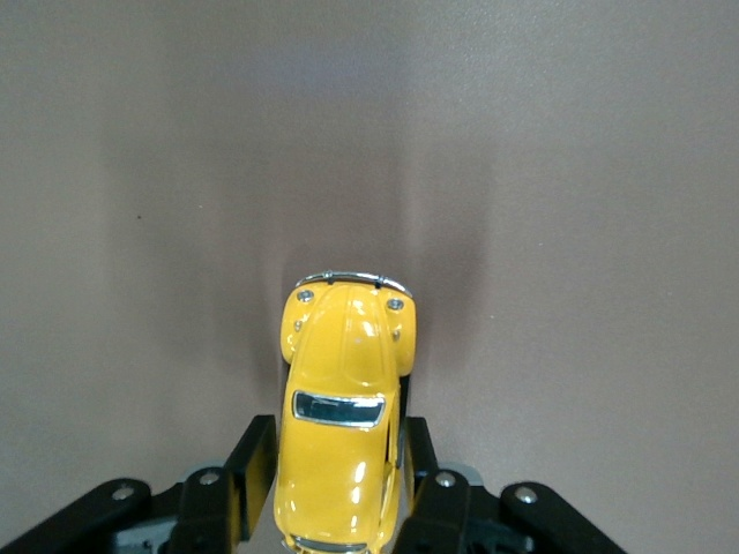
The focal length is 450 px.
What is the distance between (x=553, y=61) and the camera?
15.7 cm

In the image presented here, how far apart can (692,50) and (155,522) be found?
0.721 feet

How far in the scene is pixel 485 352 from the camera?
17.3cm

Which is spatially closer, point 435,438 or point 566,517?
point 566,517

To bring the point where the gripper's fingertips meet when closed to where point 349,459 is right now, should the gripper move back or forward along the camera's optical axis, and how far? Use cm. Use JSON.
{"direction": "back", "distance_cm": 2.4}

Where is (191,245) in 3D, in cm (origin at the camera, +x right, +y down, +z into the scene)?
(-7.0, -1.3, 17.2)

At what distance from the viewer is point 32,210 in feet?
0.57

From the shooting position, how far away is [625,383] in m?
0.17

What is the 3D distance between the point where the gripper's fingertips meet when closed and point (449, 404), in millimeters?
44

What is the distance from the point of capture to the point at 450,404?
17.6 centimetres

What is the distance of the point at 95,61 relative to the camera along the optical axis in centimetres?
16.5

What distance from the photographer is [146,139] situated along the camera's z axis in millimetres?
168

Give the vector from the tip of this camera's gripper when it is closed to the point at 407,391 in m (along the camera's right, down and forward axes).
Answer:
(0.024, -0.017, 0.006)

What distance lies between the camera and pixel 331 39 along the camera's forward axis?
0.524 feet

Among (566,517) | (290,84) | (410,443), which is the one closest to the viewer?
(566,517)

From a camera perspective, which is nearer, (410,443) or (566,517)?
(566,517)

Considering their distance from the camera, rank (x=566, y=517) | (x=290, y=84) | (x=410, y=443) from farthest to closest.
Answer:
1. (x=290, y=84)
2. (x=410, y=443)
3. (x=566, y=517)

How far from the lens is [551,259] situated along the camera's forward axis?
0.547 feet

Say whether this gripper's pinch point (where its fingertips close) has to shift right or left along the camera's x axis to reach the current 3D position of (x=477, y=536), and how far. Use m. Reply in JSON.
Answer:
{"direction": "right", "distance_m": 0.035}

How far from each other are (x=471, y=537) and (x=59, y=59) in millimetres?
209

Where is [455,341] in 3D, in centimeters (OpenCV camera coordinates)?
(3.2, 2.4, 17.3)

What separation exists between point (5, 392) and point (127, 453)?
5.6cm

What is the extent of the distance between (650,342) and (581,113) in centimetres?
9.0

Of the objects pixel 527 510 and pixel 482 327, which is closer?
pixel 527 510

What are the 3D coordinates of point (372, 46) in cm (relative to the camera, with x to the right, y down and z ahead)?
(0.0, -8.3, 15.9)

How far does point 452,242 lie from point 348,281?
0.04 m

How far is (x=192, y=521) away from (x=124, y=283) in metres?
0.11
